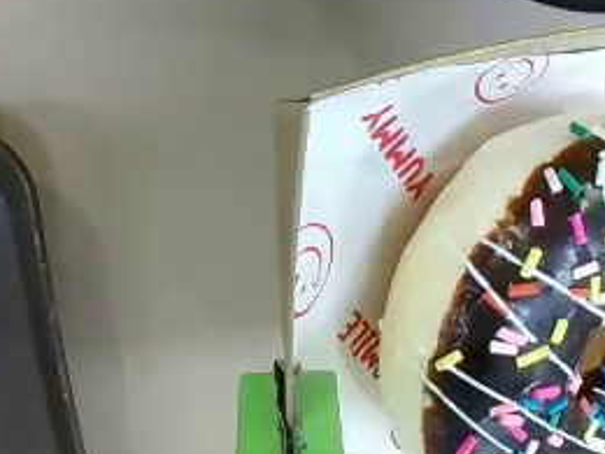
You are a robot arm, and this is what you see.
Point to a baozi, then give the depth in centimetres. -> Not in view.
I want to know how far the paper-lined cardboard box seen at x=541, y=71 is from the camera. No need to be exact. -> 15 cm.
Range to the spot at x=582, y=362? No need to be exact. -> 16 cm.
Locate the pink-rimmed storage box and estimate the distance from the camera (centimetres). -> Pink-rimmed storage box not found.
